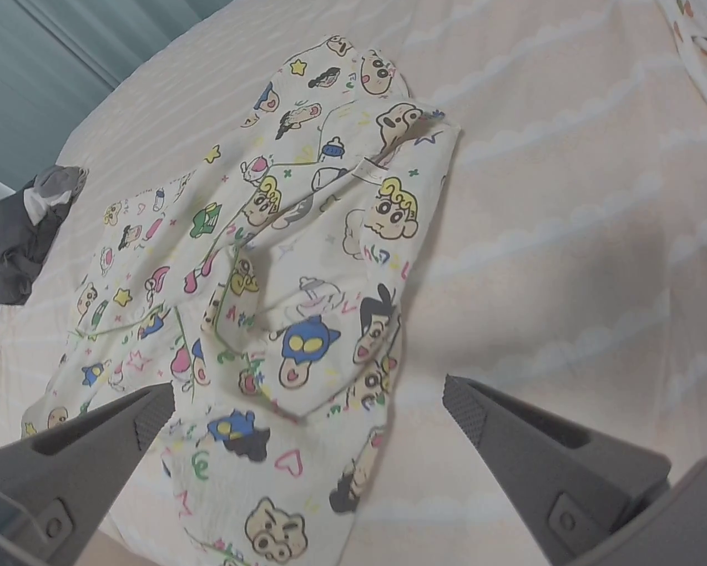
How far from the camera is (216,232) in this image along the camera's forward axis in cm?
27.0

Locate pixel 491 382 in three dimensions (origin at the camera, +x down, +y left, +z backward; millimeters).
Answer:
(61, -85, -168)

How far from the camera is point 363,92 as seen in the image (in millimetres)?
248

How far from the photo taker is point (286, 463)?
0.566ft

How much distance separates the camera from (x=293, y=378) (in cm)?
19.0

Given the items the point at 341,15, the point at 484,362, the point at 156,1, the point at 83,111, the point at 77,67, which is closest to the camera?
the point at 484,362

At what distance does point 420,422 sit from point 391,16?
17.36 inches

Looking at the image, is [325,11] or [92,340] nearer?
[92,340]

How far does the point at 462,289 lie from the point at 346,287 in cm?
8.0

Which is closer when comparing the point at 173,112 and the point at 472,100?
the point at 472,100

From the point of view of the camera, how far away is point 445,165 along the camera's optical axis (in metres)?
0.20

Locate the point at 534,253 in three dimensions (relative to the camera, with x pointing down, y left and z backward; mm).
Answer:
(-16, -121, -179)

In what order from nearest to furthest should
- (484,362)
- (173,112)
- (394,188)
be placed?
(484,362) < (394,188) < (173,112)

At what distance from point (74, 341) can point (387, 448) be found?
485 mm

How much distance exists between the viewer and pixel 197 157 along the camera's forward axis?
0.34 m

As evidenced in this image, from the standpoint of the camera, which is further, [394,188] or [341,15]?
[341,15]

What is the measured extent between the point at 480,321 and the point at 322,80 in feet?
1.04

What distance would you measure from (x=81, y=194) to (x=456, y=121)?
2.797 feet

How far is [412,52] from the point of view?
0.24m

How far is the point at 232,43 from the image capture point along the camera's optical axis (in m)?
0.47

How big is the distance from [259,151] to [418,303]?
241mm

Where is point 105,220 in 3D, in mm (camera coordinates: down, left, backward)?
(-104, 456, -398)

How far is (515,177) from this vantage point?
0.19 metres
